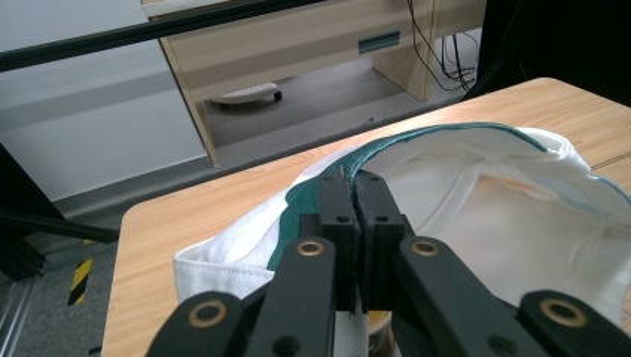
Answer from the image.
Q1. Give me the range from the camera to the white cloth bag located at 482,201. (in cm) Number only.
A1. 20.6

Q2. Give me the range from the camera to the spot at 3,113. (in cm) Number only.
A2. 114.3

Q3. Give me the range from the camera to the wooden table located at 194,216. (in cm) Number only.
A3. 45.2

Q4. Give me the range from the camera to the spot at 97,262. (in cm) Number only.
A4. 120.1

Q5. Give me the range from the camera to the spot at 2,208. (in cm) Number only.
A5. 106.6

